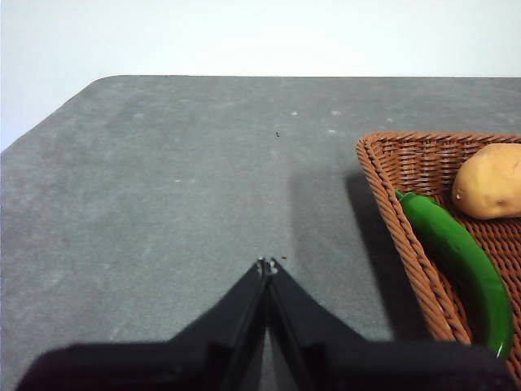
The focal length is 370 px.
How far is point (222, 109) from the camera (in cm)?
58.7
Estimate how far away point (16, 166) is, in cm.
43.0
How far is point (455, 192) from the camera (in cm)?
32.2
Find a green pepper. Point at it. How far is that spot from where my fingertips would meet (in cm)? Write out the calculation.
Where the fingertips would meet: pixel (269, 284), depth: about 12.3 cm
Green pepper: pixel (457, 260), depth: about 25.7 cm
Forward = object depth - fingertip depth = 25.7 - 12.3 = 13.4 cm
Right of the fingertips: about 13.1 cm
Down from the fingertips: about 1.5 cm
Total distance = sqrt(forward^2 + right^2 + down^2) = sqrt(13.4^2 + 13.1^2 + 1.5^2) = 18.8 cm
